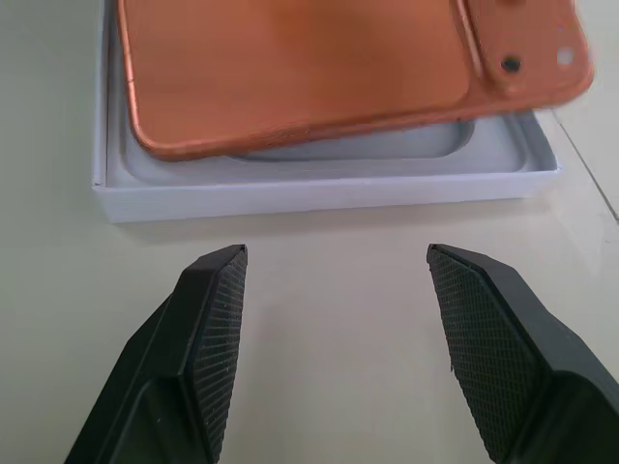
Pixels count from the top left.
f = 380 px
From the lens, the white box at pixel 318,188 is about 5.6 inches away.
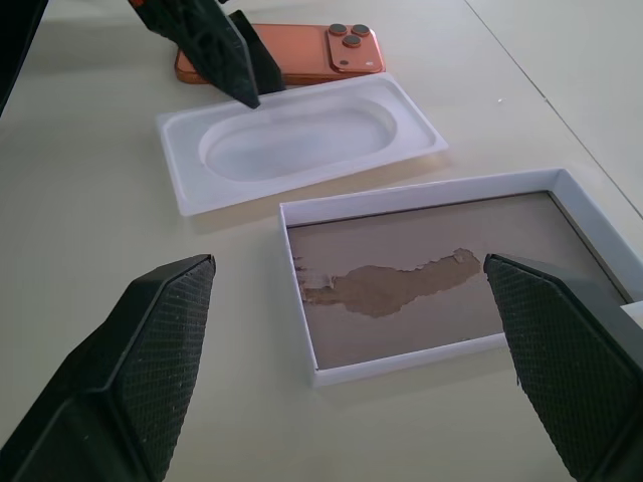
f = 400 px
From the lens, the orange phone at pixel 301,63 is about 12.1 inches away.
